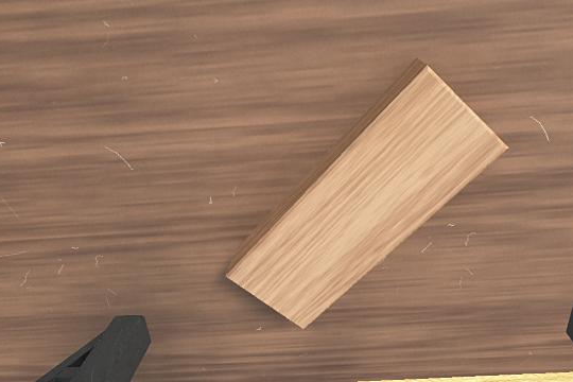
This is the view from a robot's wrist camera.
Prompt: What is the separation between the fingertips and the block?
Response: 6.7 cm

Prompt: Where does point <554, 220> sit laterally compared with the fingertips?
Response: Right 9.3 cm

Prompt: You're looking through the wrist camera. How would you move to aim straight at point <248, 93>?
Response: Left 3.8 cm, up 3.2 cm

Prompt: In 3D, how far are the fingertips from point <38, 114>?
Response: 15.6 cm

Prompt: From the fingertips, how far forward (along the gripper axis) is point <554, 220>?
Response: 8.9 cm

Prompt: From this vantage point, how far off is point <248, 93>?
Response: 16.1 cm

